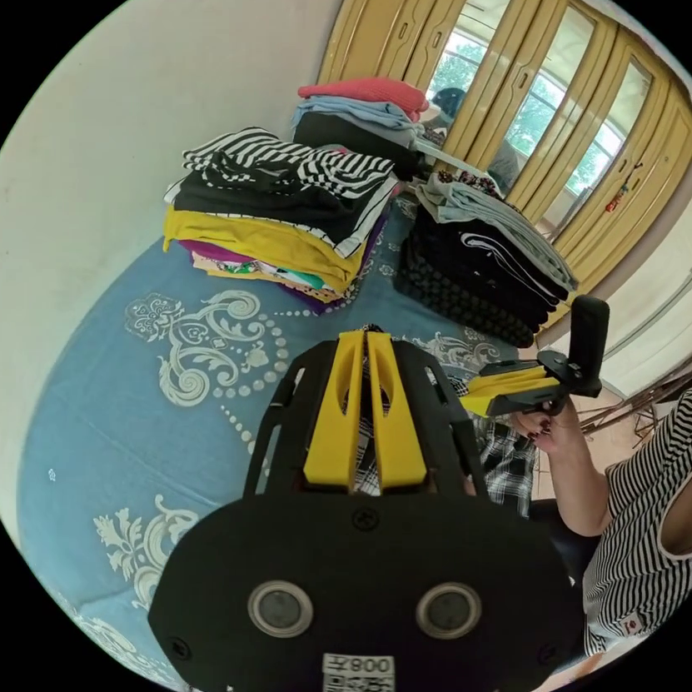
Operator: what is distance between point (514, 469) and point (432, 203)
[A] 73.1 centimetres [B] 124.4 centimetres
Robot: A
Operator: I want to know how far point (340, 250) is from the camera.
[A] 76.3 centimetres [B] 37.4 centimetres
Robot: B
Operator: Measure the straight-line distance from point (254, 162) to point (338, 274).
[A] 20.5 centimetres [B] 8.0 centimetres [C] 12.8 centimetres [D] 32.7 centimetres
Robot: D
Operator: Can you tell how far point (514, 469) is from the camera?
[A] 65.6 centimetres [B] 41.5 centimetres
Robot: B
